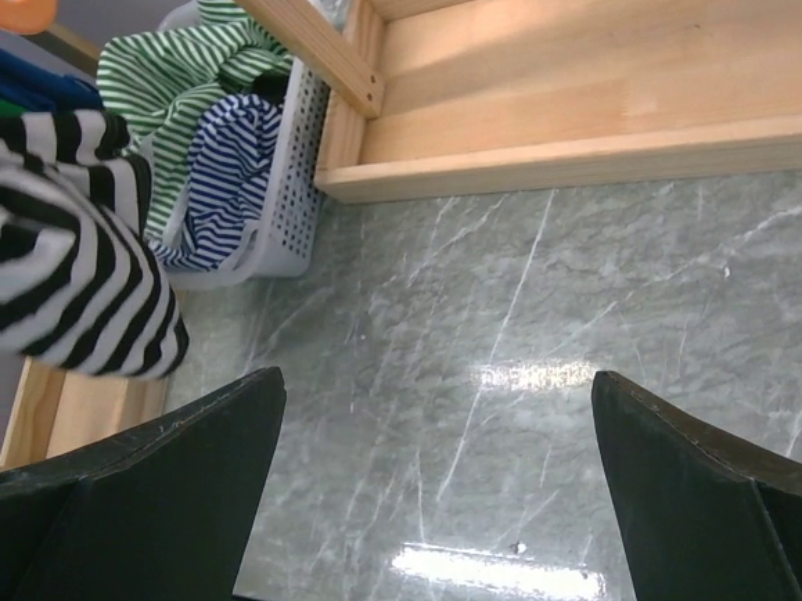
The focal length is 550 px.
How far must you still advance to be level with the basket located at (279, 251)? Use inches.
11.7 in
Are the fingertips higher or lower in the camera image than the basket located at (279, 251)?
lower
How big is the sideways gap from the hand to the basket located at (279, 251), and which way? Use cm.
16.5 cm to the left
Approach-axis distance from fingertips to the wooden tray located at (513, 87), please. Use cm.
42.1 cm
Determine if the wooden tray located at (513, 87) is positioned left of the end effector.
no
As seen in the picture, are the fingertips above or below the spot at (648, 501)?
above
